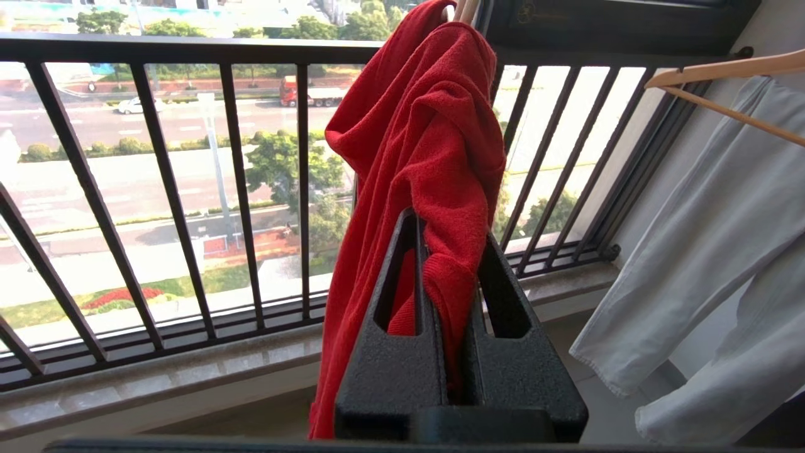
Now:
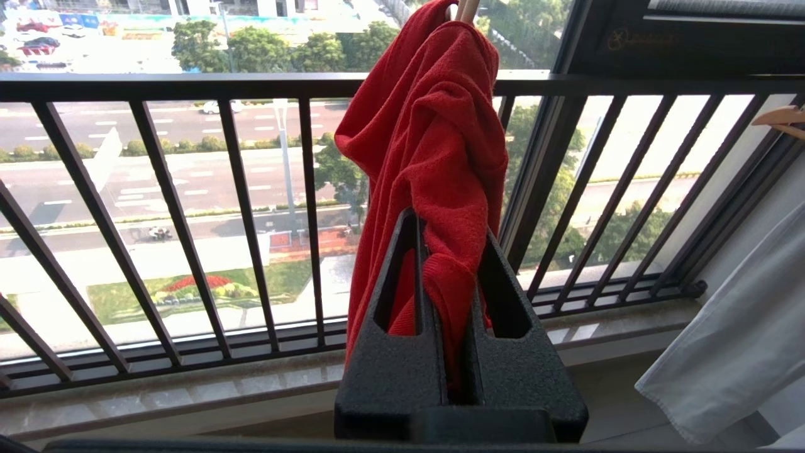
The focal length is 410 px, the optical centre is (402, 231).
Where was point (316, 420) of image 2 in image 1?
[261, 407]
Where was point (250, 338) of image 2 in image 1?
[184, 327]
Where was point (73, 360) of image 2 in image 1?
out of view
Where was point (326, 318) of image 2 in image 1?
[264, 302]
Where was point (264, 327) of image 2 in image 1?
[199, 316]
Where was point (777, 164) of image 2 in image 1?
[668, 134]
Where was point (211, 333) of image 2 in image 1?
[141, 326]
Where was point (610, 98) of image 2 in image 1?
[523, 68]
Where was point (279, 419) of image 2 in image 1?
[221, 410]
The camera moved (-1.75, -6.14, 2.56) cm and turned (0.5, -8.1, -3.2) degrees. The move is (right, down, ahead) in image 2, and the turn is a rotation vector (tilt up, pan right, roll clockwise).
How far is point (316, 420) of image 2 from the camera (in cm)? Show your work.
Match in image 1: (261, 407)
Lens distortion: small
Corrected for the turn = (261, 407) rotated by (-0.5, 8.1, 3.2) degrees = (314, 398)
Disparity in y = 398 - 420 = -22 px
Pixels from centre = 398 - 231 = 167 px
Depth = (focal length * move down - pixels from centre * move ahead) / disparity = (410 * (-6.14) - 167 * 2.56) / (-22) = (-2517.4 - 427.52) / (-22) = -2944.92 / (-22) = 133.9 cm
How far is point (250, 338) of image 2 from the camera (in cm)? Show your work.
Match in image 1: (184, 327)
Lens distortion: small
Corrected for the turn = (184, 327) rotated by (-0.5, 8.1, 3.2) degrees = (249, 315)
Disparity in y = 315 - 338 = -23 px
Pixels from centre = 315 - 231 = 84 px
Depth = (focal length * move down - pixels from centre * move ahead) / disparity = (410 * (-6.14) - 84 * 2.56) / (-23) = (-2517.4 - 215.04) / (-23) = -2732.44 / (-23) = 118.8 cm
